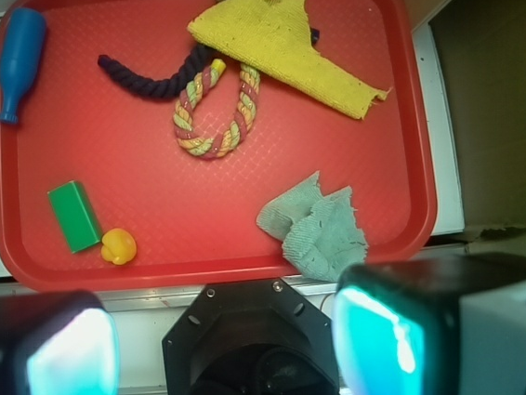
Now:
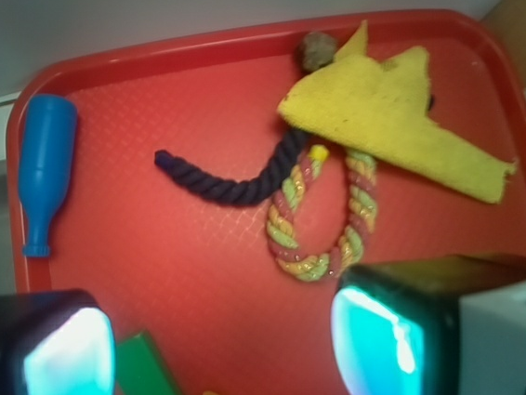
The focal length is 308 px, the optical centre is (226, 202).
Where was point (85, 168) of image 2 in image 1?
[48, 66]
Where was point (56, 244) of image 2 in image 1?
[22, 119]
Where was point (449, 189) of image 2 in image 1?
[320, 103]
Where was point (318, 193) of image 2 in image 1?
[215, 96]
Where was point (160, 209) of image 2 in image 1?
[98, 98]
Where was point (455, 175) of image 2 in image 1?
[323, 90]
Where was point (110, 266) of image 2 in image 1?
[58, 136]
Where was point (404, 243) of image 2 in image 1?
[276, 138]
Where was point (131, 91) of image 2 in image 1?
[88, 12]
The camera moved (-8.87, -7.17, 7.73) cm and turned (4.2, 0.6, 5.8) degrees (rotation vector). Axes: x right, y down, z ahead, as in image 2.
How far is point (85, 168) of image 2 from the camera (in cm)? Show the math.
Match in image 1: (48, 66)
Lens distortion: too large to triangulate
Estimated depth: about 22.7 cm
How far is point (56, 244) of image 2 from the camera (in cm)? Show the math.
Match in image 1: (22, 119)
Lens distortion: too large to triangulate
Estimated depth: about 21.9 cm
